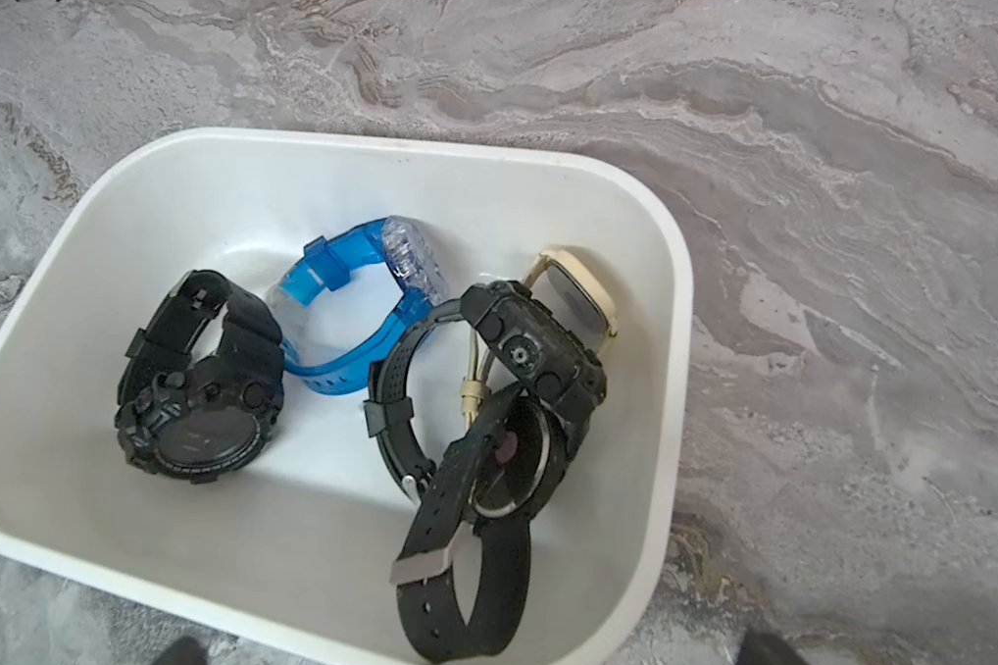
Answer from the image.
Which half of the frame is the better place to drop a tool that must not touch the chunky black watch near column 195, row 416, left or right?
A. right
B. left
A
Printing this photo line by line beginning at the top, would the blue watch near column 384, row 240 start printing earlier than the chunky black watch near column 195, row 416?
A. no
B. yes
B
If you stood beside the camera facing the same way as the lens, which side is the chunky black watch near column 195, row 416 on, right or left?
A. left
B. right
A
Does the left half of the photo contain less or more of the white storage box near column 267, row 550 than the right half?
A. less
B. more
B
